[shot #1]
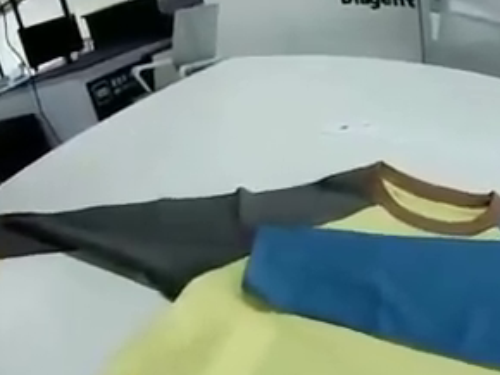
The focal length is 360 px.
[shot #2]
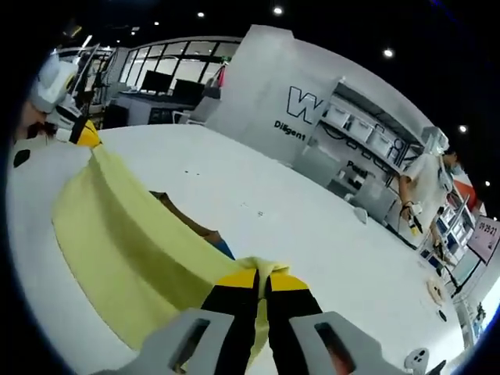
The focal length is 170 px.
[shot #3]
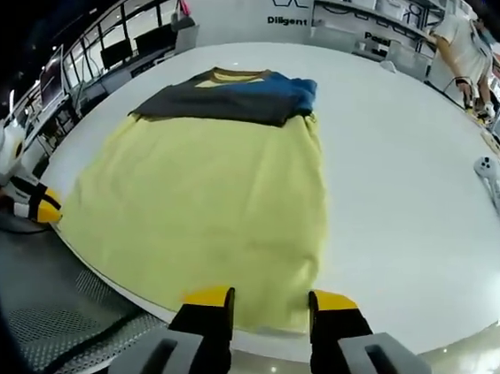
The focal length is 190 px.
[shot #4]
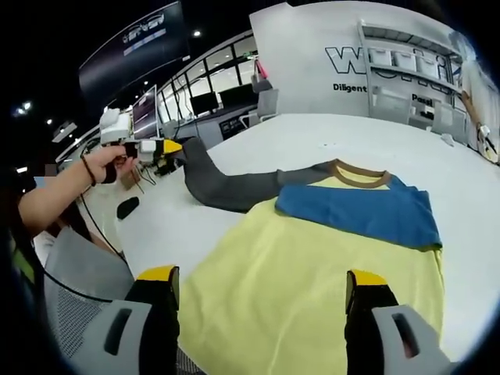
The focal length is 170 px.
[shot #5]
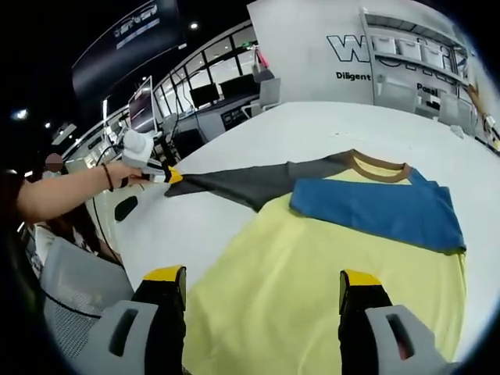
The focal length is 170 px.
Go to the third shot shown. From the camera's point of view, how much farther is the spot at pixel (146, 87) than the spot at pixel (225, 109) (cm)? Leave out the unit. 18.1
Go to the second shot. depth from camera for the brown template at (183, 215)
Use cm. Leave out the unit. 26.4
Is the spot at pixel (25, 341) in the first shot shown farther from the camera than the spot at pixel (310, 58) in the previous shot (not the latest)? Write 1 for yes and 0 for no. 0
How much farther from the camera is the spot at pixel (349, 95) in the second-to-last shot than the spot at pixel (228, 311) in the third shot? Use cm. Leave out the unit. 184.3
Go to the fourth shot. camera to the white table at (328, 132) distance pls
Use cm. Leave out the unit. 58.2
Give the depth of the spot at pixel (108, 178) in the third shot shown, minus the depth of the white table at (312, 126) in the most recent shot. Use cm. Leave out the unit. -31.3
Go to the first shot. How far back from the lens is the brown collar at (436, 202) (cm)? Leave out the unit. 31.3
